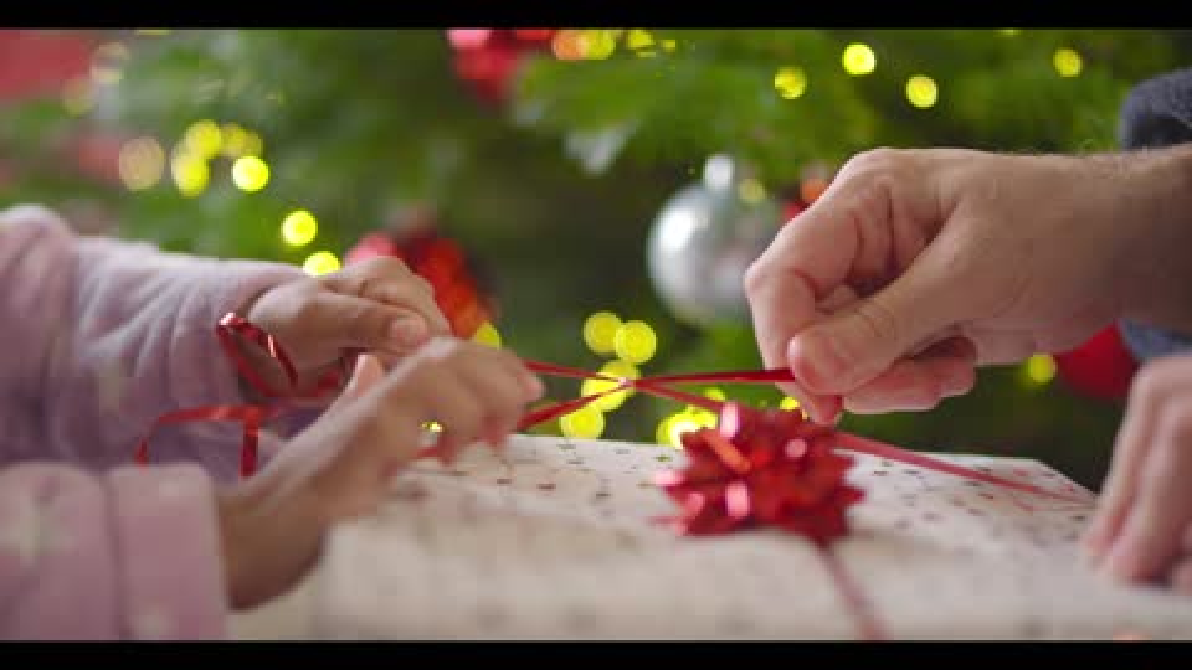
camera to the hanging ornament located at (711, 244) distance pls 0.835 m from the camera.
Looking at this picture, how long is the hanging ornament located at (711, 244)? Probably 0.075 m.
